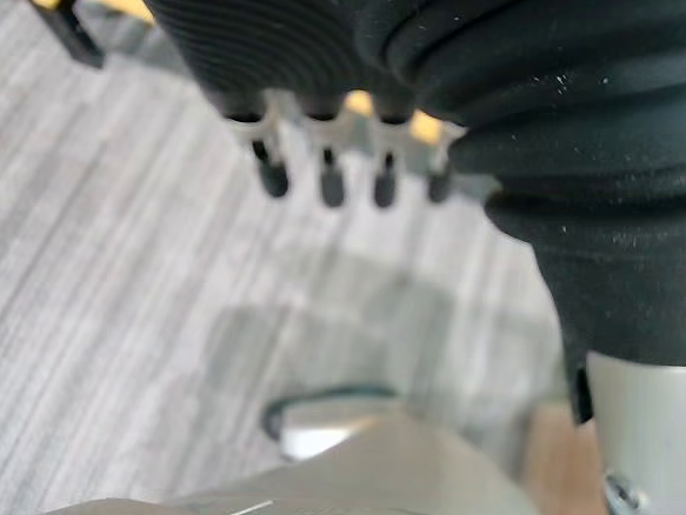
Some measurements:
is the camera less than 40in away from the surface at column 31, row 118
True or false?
true
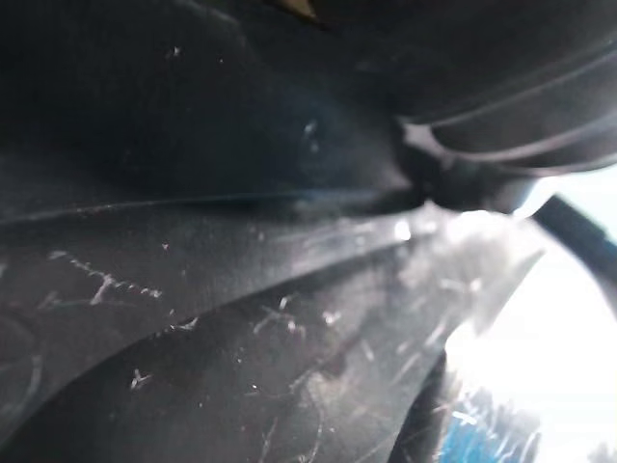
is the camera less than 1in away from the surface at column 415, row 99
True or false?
false
